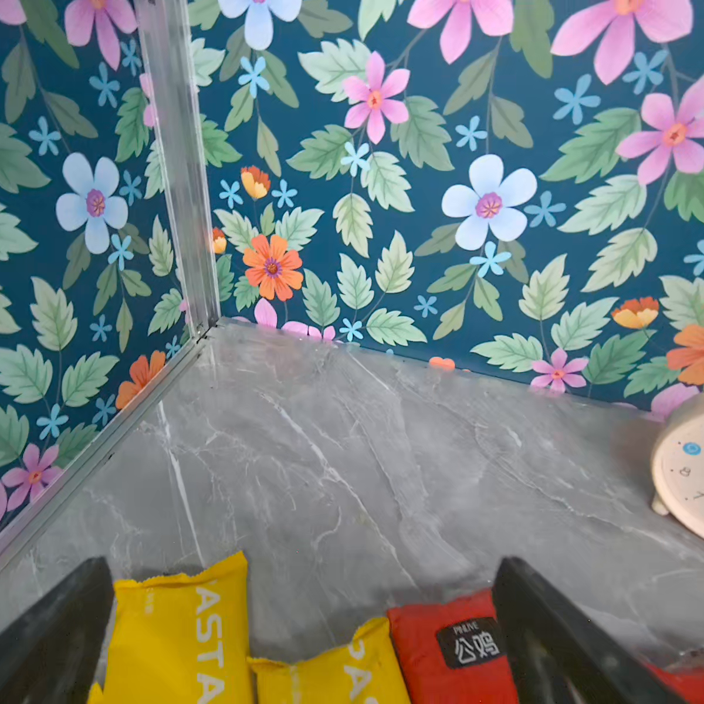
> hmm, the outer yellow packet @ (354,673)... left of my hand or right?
Right
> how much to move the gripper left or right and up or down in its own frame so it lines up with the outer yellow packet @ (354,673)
Right by 3.0 cm, down by 16.9 cm
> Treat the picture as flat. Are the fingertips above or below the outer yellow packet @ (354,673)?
Above
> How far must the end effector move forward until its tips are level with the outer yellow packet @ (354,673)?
6.6 cm
